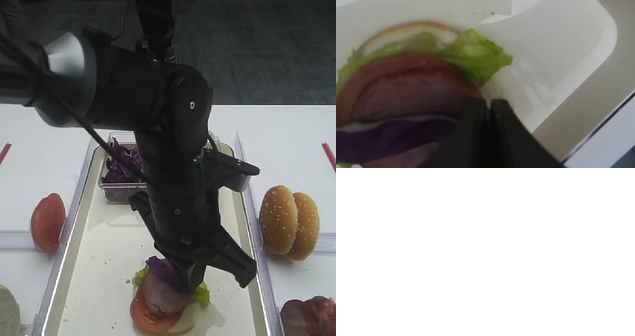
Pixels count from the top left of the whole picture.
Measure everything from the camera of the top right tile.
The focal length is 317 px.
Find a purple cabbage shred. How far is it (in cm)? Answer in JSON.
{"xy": [382, 138], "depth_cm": 12.5}
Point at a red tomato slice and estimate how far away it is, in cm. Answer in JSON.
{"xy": [346, 96], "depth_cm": 13.6}
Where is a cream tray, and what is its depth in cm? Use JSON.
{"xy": [570, 58], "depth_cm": 18.3}
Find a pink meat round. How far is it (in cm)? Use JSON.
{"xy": [409, 93], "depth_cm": 12.9}
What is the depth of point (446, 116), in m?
0.137
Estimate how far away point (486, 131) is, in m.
0.107
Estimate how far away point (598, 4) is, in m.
0.174
